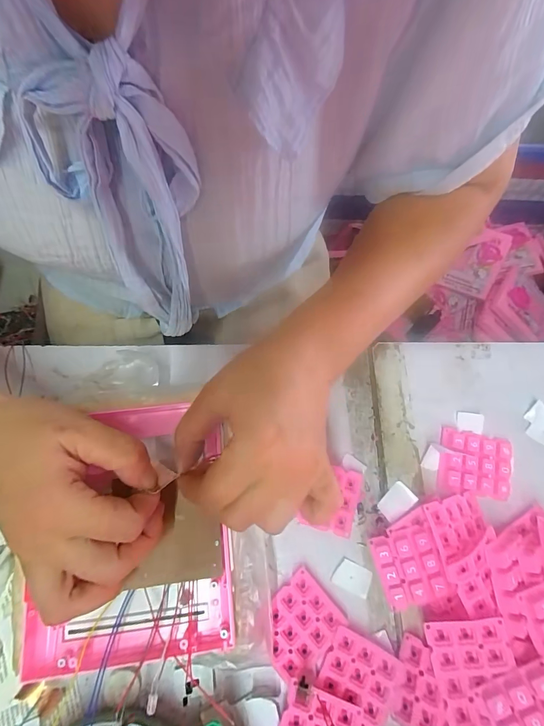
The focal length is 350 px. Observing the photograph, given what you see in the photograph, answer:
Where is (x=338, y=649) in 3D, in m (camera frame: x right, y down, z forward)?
(0.048, 0.208, 0.255)

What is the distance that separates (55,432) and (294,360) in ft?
0.465

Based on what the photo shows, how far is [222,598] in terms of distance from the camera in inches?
9.45

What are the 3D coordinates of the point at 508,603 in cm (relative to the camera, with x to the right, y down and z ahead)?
(15.9, 16.2, 23.7)

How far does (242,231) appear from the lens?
0.231 m

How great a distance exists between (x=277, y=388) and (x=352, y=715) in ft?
0.758

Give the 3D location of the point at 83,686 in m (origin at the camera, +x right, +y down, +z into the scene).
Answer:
(-0.134, 0.229, 0.250)

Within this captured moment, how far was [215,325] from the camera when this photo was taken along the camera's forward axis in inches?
15.54

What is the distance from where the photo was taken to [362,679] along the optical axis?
0.820 ft

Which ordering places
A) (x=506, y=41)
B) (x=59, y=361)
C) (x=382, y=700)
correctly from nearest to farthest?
(x=506, y=41)
(x=382, y=700)
(x=59, y=361)

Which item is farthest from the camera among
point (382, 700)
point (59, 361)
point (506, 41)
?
point (59, 361)

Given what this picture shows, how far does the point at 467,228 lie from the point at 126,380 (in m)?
0.296

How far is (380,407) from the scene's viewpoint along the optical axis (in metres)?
0.309

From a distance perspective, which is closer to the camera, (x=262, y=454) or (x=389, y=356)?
(x=262, y=454)

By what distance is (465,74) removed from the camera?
0.583 ft

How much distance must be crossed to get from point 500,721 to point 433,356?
250mm

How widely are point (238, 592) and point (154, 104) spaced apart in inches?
11.34

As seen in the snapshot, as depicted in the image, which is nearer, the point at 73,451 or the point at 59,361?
the point at 73,451

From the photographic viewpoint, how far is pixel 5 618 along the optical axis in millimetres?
255

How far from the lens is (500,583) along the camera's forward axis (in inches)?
9.49

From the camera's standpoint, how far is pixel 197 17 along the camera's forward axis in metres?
0.144

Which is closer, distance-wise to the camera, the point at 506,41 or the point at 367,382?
the point at 506,41

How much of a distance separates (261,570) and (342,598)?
75 millimetres
